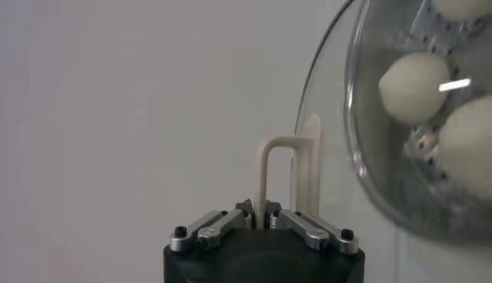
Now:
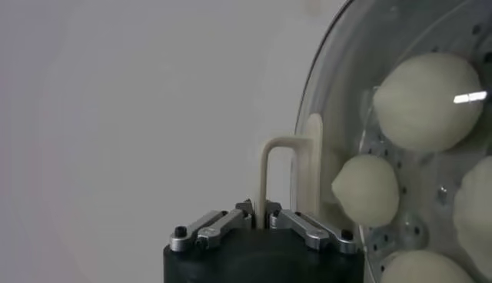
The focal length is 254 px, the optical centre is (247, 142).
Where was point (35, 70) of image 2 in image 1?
[83, 20]
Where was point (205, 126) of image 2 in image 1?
[239, 74]
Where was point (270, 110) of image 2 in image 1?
[303, 60]
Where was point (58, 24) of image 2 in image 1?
out of view
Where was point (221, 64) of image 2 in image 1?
[256, 15]
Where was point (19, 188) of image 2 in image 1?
[64, 128]
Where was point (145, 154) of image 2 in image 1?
[181, 99]
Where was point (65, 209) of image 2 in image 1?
[104, 150]
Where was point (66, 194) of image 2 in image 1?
[106, 136]
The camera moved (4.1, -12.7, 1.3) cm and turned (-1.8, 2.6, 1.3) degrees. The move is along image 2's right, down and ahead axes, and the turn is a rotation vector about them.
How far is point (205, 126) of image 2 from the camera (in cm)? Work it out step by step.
Same point in image 1: (239, 74)
Lens distortion: small
Corrected for the turn = (239, 74) rotated by (1.8, -2.6, -1.3) degrees = (226, 66)
Disparity in y = 66 - 126 = -60 px
Pixels from centre = 66 - 142 = -76 px
Depth = (focal length × move down - pixels from centre × move ahead) / disparity = (254 × (-12.7) - (-76) × 1.3) / (-60) = (-3225.8 - (-98.8)) / (-60) = -3127 / (-60) = 52.1 cm
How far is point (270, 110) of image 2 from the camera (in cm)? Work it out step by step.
Same point in image 1: (303, 60)
Lens distortion: small
Corrected for the turn = (303, 60) rotated by (1.8, -2.6, -1.3) degrees = (290, 51)
Disparity in y = 51 - 110 = -59 px
Pixels from centre = 51 - 142 = -91 px
Depth = (focal length × move down - pixels from centre × move ahead) / disparity = (254 × (-12.7) - (-91) × 1.3) / (-59) = (-3225.8 - (-118.3)) / (-59) = -3107.5 / (-59) = 52.7 cm
